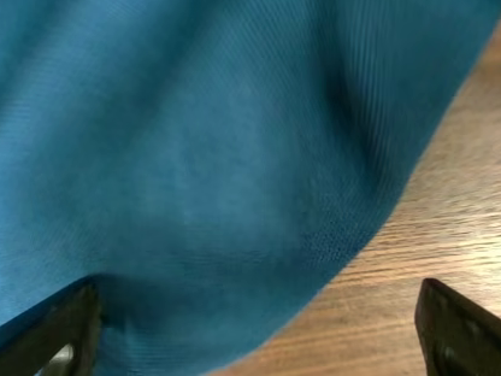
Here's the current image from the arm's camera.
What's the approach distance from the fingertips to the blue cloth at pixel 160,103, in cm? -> 1.8 centimetres
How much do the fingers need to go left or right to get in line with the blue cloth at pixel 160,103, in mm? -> left by 23 millimetres
